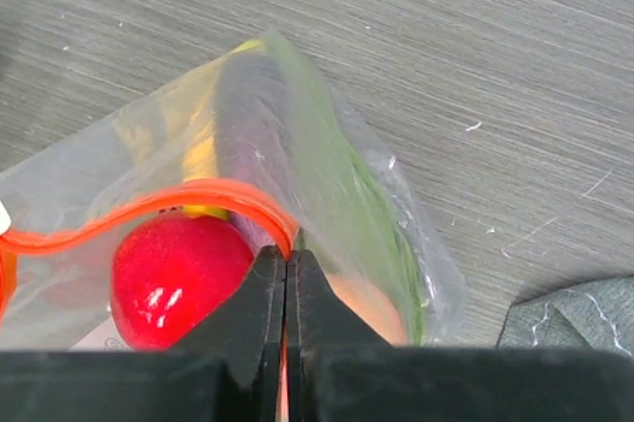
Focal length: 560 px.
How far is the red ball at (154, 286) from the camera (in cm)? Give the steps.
Physical size ≈ 7.2 cm
Edge pixels: (115, 321), (227, 223)
Apparent size = √((227 − 115)² + (321 − 223)²) = 149 px
Depth = focal length × physical size / apparent size = 560 × 7.2 / 149 = 27.1 cm
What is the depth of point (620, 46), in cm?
39.3
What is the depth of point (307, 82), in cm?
38.7
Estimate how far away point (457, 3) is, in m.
0.398
